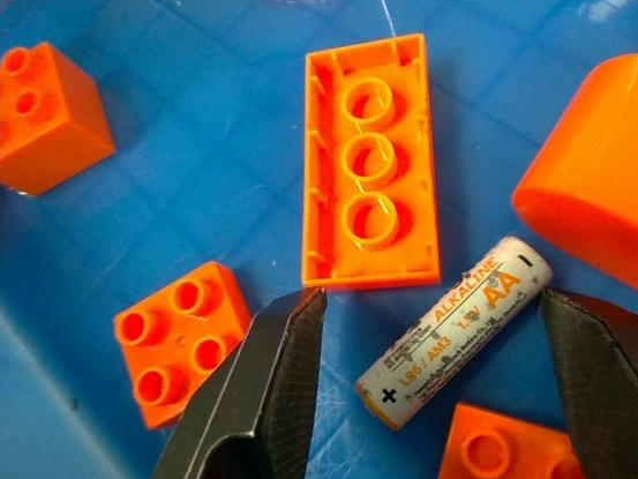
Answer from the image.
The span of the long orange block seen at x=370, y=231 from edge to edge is 31 millimetres.
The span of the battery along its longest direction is 49 millimetres.
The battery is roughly 13 millimetres across.
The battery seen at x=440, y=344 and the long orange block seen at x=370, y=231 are 33 millimetres apart.
